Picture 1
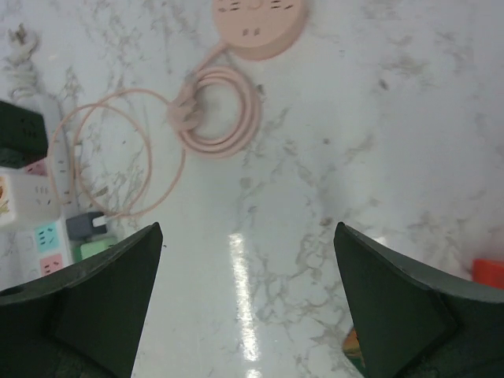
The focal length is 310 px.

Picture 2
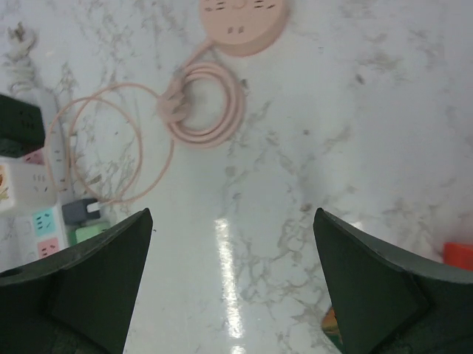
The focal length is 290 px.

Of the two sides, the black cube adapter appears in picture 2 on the left.
